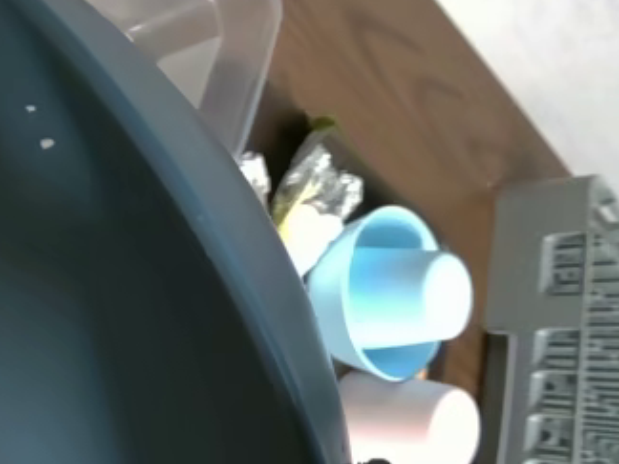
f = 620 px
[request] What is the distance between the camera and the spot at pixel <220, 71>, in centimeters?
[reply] 29.2 cm or so.
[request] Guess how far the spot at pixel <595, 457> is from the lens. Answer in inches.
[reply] Roughly 27.4 in.
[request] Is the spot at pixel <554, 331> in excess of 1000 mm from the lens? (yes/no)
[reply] no
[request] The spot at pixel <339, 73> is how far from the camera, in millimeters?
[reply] Estimated at 482 mm.
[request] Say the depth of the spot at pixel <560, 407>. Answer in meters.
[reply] Somewhere near 0.528 m.
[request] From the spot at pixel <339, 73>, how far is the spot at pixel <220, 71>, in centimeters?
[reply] ~20.6 cm
